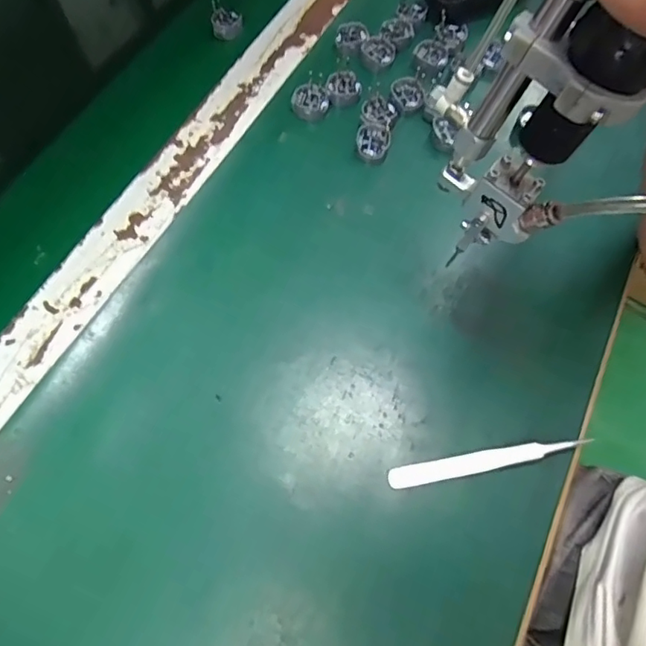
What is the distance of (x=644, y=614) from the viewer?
0.36m

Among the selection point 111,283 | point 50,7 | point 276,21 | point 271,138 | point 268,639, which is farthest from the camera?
point 50,7

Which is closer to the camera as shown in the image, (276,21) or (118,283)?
(118,283)

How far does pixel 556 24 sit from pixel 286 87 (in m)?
0.28

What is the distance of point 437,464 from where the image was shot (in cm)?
30.1

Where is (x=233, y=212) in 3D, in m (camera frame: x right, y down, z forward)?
(-0.064, -0.081, 0.365)

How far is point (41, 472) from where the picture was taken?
30.5 cm

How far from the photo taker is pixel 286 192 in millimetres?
373

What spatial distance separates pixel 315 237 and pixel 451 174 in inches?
5.21

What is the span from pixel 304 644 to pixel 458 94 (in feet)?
0.90

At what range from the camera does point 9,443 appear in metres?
0.30

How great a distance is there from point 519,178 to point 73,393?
275mm

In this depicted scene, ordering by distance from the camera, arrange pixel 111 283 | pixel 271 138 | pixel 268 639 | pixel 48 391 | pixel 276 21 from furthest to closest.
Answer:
pixel 276 21, pixel 271 138, pixel 111 283, pixel 48 391, pixel 268 639

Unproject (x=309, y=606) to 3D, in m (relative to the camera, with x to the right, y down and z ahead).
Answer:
(-0.008, 0.142, 0.282)

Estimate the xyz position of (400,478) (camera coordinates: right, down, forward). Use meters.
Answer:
(0.043, 0.084, 0.300)

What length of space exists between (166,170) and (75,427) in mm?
192

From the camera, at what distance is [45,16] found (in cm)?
66.7

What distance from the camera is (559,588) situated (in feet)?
1.43

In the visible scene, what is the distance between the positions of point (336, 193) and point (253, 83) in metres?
0.13

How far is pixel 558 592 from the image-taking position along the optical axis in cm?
43.3

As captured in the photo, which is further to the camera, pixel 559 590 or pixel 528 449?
pixel 559 590

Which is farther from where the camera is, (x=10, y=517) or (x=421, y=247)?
(x=421, y=247)

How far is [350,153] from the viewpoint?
1.278 feet
